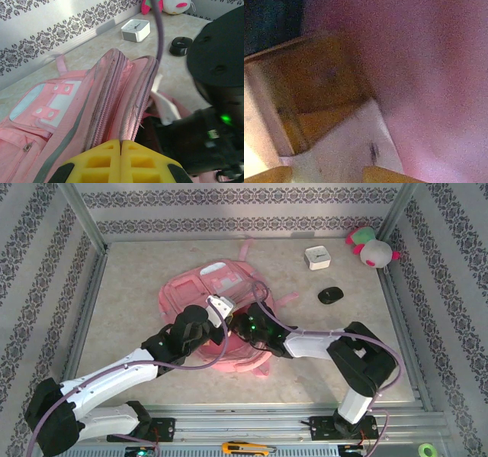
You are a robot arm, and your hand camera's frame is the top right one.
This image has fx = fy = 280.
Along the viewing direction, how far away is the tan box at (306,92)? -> Looks like 0.093 m.
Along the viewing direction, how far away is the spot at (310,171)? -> Looks like 0.085 m.
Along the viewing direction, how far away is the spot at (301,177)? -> Looks like 0.086 m.
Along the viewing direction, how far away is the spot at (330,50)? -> Looks like 0.106 m.
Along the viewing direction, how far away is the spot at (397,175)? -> Looks like 0.085 m.
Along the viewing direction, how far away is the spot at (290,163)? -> Looks like 0.086 m.
